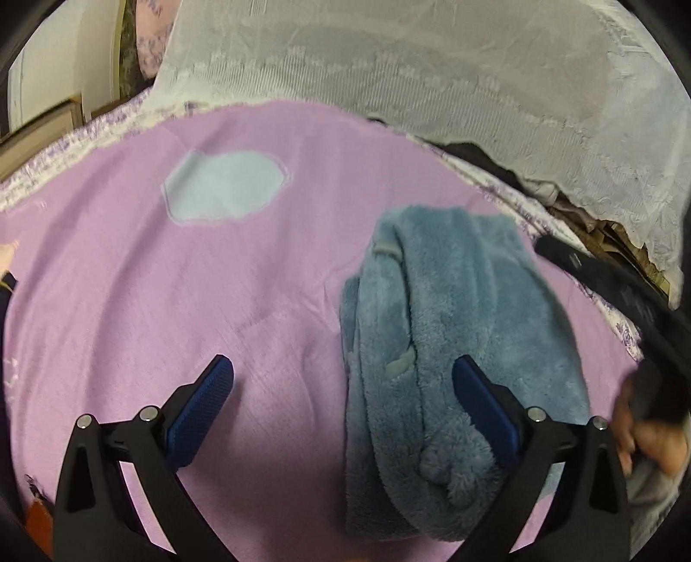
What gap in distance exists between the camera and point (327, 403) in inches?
5.31

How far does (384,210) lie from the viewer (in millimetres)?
278

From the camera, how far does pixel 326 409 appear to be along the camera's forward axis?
13.3cm

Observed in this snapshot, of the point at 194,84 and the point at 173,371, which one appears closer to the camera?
the point at 173,371

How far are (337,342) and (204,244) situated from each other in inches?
5.21

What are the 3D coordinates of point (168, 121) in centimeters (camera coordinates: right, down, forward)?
(-34.7, -32.5, 37.1)

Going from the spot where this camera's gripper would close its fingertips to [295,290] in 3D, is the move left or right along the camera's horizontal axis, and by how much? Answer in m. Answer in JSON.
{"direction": "left", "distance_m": 0.032}

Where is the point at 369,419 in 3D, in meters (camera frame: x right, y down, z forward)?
(0.013, 0.063, 0.112)

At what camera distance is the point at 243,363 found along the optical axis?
0.455 feet

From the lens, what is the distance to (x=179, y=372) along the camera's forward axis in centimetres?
12.6

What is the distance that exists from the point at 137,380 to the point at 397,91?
0.641 m

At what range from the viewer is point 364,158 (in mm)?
353

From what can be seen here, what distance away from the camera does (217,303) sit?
0.162m

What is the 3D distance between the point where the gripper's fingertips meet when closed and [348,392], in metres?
0.029

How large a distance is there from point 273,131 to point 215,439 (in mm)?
432

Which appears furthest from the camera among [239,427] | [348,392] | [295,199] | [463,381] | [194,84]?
[194,84]

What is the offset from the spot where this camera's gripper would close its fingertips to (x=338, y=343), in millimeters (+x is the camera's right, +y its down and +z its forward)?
(-2, 1, 32)

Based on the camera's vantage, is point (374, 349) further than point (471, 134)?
No

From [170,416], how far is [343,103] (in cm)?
65.3

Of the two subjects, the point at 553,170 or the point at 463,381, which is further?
the point at 553,170

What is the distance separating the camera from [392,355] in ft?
0.419

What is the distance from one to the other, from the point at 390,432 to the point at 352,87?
0.640 meters

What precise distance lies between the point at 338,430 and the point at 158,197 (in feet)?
0.872

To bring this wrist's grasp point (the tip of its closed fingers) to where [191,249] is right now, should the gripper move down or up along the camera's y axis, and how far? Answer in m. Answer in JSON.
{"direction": "up", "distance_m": 0.063}

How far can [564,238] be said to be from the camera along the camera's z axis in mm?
354

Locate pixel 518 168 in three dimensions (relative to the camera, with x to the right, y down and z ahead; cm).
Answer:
(40.2, -26.5, 46.6)

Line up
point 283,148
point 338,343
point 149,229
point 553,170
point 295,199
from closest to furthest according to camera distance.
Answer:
point 338,343
point 149,229
point 295,199
point 283,148
point 553,170
